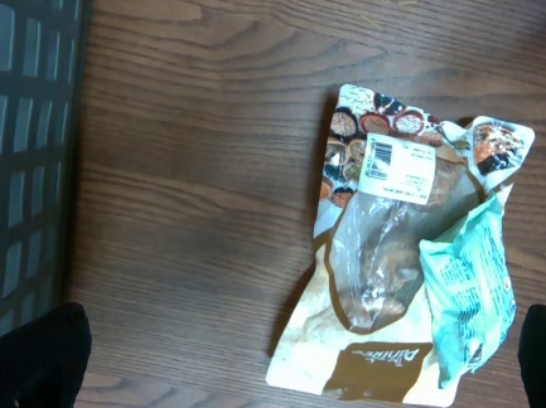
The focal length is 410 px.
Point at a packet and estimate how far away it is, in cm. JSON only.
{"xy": [402, 317], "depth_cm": 29.3}
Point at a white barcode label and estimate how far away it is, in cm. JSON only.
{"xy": [396, 176], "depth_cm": 27.5}
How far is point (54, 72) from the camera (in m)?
0.23
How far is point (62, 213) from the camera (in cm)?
28.3
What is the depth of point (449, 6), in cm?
29.0
